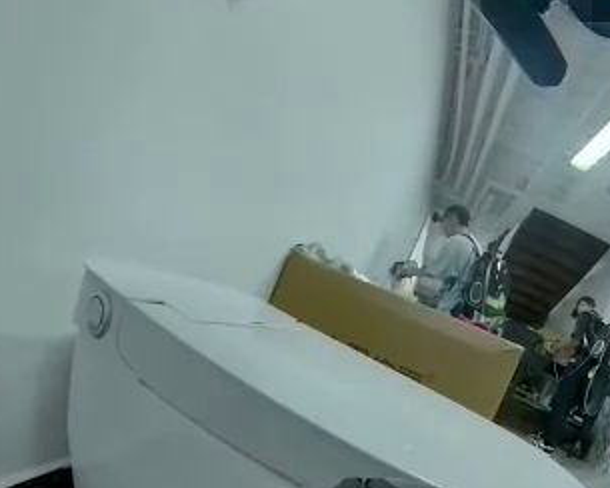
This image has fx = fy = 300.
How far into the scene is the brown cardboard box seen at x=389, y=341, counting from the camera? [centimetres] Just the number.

84.0

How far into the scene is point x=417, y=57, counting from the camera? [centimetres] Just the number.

144.5

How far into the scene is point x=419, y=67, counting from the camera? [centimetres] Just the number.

152.8

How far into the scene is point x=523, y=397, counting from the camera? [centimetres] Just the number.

229.5

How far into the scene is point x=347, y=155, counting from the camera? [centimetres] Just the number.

118.5

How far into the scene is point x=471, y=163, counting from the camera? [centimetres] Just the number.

307.6

